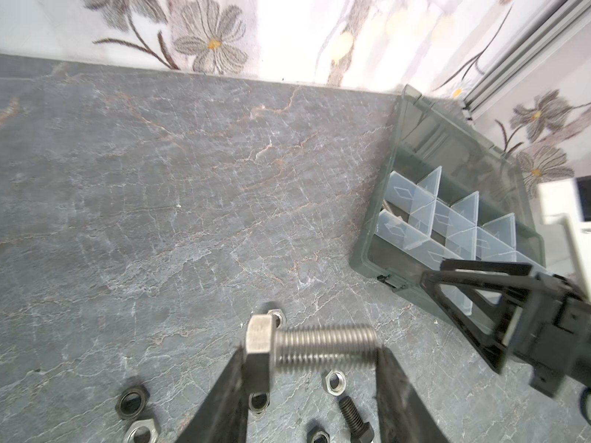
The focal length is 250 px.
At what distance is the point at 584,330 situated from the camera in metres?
0.145

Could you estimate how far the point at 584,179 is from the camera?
16.2cm

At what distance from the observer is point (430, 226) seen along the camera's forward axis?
1.031 feet

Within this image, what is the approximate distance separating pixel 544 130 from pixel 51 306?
806mm

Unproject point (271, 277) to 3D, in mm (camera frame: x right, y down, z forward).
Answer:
(-27, 62, 296)

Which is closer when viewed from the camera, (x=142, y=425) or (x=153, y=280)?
(x=142, y=425)

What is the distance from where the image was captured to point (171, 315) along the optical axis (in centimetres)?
25.9

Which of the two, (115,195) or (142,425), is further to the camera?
(115,195)

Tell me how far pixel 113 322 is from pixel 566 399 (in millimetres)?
610

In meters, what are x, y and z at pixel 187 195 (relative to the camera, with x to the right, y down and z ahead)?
(-0.127, -0.029, 0.305)

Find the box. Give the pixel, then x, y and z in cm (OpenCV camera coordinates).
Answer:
[361, 260], at (7.9, 4.2, 28.6)

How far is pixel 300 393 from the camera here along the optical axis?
0.862ft

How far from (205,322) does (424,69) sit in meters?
0.577

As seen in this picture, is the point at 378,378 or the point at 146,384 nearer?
the point at 378,378

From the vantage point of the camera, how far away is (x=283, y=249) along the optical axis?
312 mm

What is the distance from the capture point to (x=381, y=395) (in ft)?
0.230

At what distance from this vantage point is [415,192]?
13.41 inches

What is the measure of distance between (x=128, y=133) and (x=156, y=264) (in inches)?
6.20
